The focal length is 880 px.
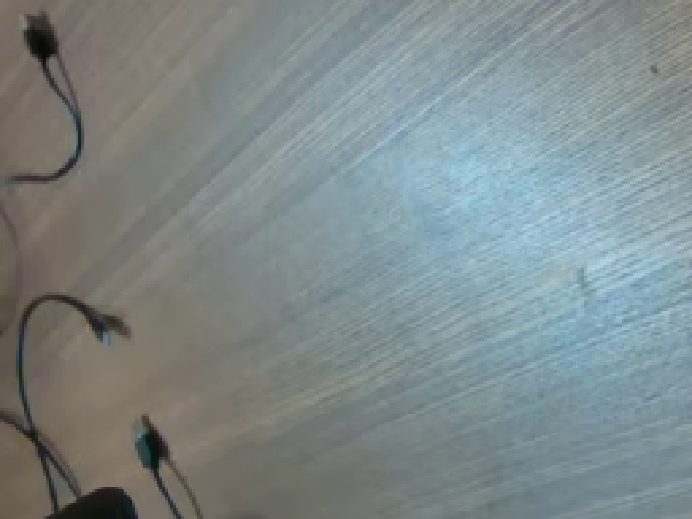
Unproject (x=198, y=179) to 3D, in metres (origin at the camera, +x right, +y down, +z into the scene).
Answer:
(-0.078, -0.045, 0.511)

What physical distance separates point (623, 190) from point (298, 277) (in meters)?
0.193

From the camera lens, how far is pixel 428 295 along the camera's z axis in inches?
16.00

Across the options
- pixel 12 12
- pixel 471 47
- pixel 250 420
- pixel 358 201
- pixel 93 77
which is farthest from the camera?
pixel 12 12

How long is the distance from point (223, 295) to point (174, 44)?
0.141 metres

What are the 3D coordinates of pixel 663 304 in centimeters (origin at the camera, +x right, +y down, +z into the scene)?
(12.2, 1.8, 32.3)

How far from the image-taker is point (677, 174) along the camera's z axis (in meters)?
0.310

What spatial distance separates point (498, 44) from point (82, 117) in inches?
12.48

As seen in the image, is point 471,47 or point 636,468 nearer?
point 636,468

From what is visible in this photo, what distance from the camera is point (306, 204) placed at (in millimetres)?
452

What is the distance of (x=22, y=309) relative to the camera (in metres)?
0.672

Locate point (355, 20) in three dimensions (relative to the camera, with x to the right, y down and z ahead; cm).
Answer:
(0.5, -11.1, 41.0)

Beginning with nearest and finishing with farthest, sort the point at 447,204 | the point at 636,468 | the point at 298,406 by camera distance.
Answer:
1. the point at 636,468
2. the point at 447,204
3. the point at 298,406

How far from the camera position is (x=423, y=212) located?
0.400 m

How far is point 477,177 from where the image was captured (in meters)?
0.375

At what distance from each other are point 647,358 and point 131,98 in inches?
13.65

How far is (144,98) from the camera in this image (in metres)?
0.535

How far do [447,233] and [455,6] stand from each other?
99 mm

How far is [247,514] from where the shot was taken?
1.737ft

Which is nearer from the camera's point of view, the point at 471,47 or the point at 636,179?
the point at 636,179

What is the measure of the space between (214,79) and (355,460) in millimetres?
214

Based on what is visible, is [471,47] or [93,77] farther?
[93,77]

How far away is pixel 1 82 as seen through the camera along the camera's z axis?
64.3 centimetres
